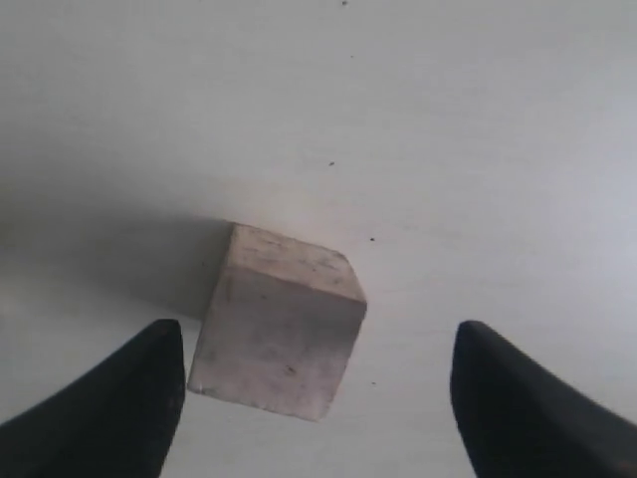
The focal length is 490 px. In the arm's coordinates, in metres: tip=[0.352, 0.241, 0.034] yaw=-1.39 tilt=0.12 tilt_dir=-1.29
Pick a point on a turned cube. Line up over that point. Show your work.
Turned cube: pixel (282, 324)
Spot straight below the gripper: (312, 336)
Offset right in the picture ≈ -0.008 m
Offset up in the picture ≈ 0.003 m
Picture right, in the arm's axes = (cos(yaw), sin(yaw)) = (cos(-1.39), sin(-1.39)) = (0.180, -0.984)
Picture up, in the arm's axes = (-sin(yaw), cos(yaw)) = (0.984, 0.180)
Move = offset right * picture right + offset up * picture up = -0.008 * (0.180, -0.984) + 0.003 * (0.984, 0.180) = (0.002, 0.008) m
Target = tip + move = (0.352, 0.241) + (0.002, 0.008) = (0.354, 0.249) m
Distance to move = sqrt(0.002^2 + 0.008^2) = 0.008 m
Lined up to begin with (within 0.02 m)? 0.008 < 0.02, so yes
